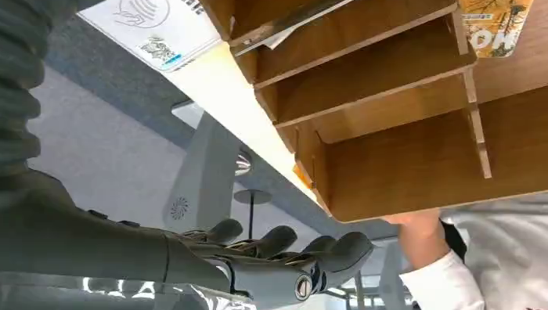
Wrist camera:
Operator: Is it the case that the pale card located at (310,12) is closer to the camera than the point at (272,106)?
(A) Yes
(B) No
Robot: (A)
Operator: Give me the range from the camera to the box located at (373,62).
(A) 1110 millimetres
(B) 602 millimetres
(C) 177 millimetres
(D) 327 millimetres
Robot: (C)
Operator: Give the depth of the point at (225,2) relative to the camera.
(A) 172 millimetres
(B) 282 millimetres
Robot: (A)
